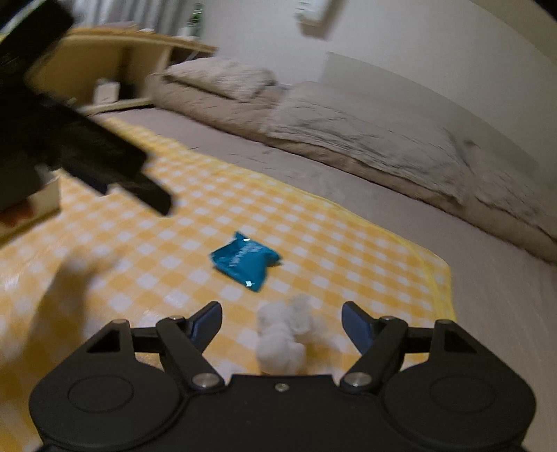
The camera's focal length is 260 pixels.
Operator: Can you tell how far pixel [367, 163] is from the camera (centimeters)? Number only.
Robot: 73.5
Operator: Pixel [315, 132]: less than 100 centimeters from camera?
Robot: yes
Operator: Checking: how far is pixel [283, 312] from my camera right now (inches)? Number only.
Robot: 8.2
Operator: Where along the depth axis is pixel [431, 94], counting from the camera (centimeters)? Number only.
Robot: 85.8
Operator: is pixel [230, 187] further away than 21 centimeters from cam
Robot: yes
